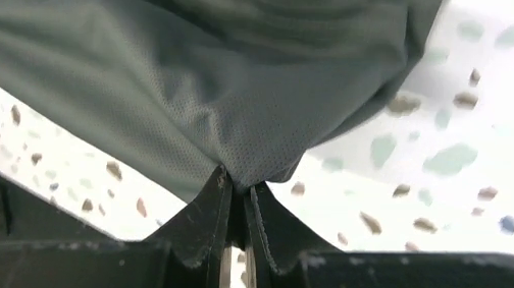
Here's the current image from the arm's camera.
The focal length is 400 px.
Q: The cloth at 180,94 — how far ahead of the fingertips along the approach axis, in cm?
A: ~2.1 centimeters
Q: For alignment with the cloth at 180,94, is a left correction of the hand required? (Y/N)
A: Y
